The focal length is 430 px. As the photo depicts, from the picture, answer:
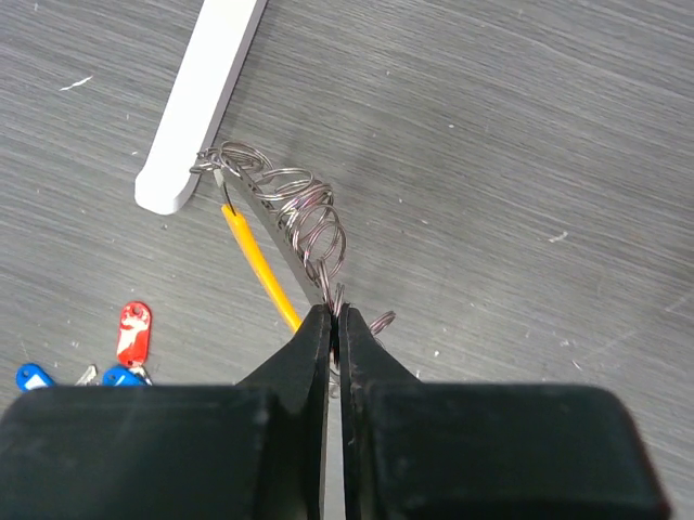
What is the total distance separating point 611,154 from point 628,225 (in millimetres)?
48

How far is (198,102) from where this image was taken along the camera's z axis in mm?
262

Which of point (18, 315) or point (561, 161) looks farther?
point (18, 315)

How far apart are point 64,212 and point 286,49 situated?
193 millimetres

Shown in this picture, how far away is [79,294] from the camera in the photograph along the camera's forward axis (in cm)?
30.6

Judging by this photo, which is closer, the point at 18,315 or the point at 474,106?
the point at 474,106

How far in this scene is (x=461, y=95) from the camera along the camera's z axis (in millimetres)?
273

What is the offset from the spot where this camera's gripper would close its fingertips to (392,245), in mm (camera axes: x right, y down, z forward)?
(36, -31, 138)

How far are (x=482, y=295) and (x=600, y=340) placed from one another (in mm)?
86

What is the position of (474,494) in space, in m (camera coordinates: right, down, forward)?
(0.009, 0.016, 0.029)

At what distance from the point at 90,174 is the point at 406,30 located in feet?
0.77

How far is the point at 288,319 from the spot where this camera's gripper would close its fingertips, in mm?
141

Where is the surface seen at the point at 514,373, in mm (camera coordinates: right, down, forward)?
(119, 75, 292)

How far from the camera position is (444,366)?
295 millimetres

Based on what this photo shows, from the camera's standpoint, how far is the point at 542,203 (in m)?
0.28

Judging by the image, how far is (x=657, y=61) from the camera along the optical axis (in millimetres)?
263

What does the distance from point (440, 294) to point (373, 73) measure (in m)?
0.15

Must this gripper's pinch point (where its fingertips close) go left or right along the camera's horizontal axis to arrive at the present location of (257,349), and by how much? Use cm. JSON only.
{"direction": "left", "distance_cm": 5.7}

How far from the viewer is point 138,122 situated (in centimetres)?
28.8

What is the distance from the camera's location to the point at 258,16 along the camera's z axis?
10.56 inches

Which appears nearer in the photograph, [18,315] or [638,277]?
[638,277]

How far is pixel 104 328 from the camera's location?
30.7cm

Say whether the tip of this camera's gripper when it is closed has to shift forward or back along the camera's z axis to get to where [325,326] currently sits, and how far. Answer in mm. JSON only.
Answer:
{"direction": "back", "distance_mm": 24}

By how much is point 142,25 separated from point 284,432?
1.046 ft

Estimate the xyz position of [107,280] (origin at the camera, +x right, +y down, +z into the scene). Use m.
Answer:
(-0.167, 0.011, 0.303)
